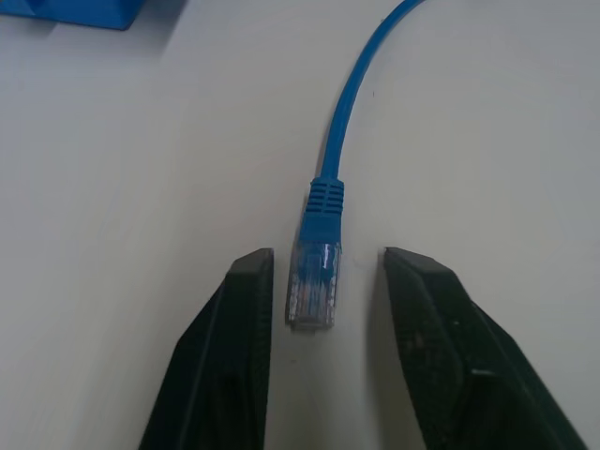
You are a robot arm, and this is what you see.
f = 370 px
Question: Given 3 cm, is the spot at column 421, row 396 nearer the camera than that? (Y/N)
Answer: N

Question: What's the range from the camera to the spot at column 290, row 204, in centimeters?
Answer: about 11.4 cm

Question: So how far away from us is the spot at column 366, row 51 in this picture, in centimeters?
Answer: about 13.7 cm

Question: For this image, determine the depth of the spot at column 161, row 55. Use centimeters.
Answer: about 15.1 cm

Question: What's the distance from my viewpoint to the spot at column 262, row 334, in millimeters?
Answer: about 83 mm

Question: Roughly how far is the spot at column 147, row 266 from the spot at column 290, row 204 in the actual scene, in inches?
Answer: about 1.8 in

